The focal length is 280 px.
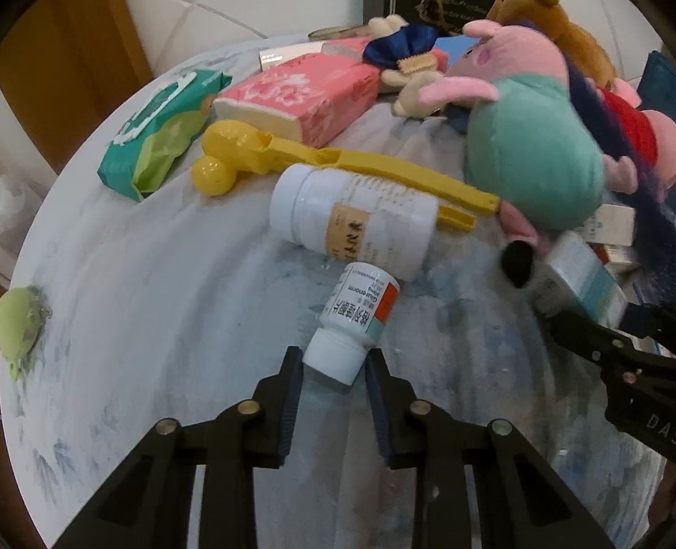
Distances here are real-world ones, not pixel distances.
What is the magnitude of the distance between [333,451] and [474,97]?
0.212 m

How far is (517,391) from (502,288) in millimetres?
60

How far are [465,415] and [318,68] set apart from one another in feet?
0.847

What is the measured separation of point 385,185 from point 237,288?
94mm

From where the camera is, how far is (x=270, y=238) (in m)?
0.159

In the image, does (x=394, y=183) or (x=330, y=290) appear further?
(x=330, y=290)

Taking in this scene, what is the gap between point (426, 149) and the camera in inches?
7.62

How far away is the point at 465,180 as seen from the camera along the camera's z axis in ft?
0.583

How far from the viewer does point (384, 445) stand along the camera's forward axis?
0.069m

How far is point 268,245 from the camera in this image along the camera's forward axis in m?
0.156

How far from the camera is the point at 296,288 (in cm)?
14.4

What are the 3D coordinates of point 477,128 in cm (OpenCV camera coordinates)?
(9.0, -9.5, 14.2)

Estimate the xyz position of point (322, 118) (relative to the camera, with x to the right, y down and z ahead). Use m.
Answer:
(-0.010, -0.106, 0.165)

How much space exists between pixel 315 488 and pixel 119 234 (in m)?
0.223

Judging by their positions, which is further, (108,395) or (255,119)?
(255,119)

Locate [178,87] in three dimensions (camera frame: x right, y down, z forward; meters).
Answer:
(-0.140, -0.170, 0.172)

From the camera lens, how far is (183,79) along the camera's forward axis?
0.575ft

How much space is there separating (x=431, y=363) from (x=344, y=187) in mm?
94

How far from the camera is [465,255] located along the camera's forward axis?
15.1cm

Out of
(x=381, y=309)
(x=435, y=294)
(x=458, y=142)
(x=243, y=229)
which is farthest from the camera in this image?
(x=458, y=142)

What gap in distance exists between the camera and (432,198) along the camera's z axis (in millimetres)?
118

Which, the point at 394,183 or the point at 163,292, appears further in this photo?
the point at 163,292

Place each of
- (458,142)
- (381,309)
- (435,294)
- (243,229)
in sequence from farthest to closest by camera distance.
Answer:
(458,142)
(243,229)
(435,294)
(381,309)
